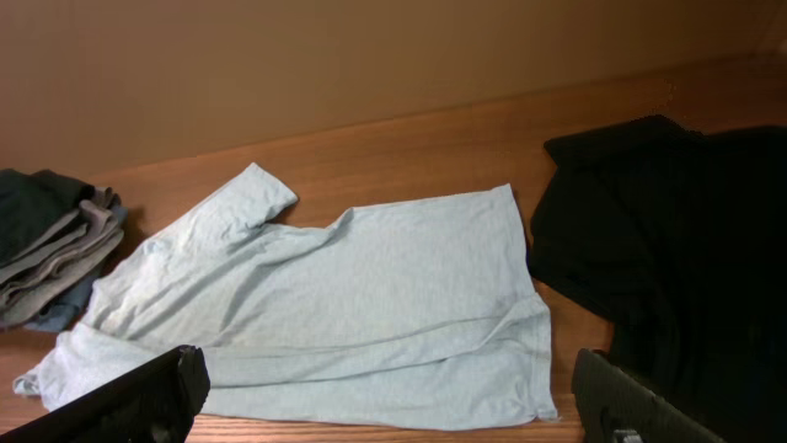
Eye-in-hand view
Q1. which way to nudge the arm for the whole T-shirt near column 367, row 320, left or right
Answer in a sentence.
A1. Relative to my fingers, the whole T-shirt near column 367, row 320 is on my left.

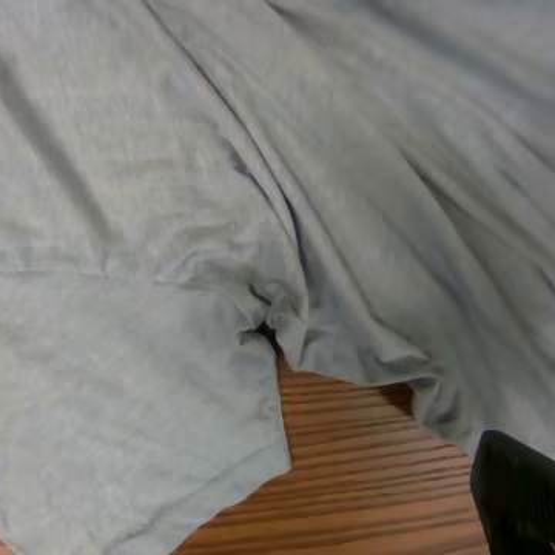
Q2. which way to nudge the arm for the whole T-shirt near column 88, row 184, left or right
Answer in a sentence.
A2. Relative to my fingers, the whole T-shirt near column 88, row 184 is on my left.

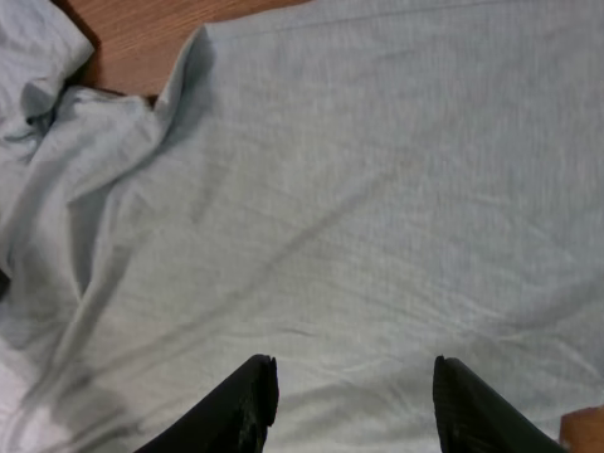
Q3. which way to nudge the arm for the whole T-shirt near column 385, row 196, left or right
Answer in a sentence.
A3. Relative to my fingers, the whole T-shirt near column 385, row 196 is on my right.

